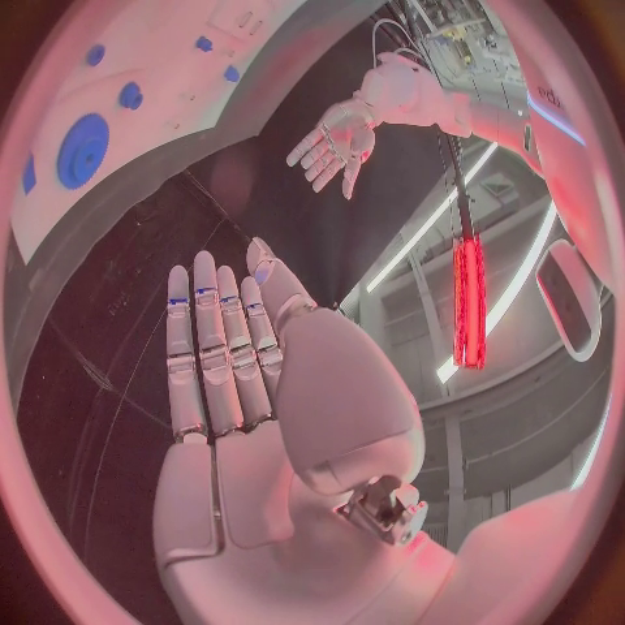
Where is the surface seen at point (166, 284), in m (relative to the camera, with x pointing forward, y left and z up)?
(0.641, 0.634, 0.098)

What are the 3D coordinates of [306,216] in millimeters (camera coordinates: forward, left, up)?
(1098, 2, 500)

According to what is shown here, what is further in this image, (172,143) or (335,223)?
(335,223)

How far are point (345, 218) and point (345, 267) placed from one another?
1.088 ft

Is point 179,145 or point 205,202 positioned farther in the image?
point 205,202

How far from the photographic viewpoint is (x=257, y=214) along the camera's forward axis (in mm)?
975

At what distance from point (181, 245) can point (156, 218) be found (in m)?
0.171

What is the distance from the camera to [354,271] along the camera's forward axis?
4.671ft

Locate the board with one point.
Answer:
[169, 93]

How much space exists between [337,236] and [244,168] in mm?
733

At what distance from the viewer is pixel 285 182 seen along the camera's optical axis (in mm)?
930

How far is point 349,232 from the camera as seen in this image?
1.234 m

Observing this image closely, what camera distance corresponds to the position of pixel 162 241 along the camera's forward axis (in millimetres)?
630

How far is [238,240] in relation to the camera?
3.023ft

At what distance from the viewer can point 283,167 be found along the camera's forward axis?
34.55 inches

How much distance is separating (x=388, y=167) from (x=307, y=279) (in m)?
0.892

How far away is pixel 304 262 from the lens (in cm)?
124.0

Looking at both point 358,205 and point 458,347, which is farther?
point 358,205
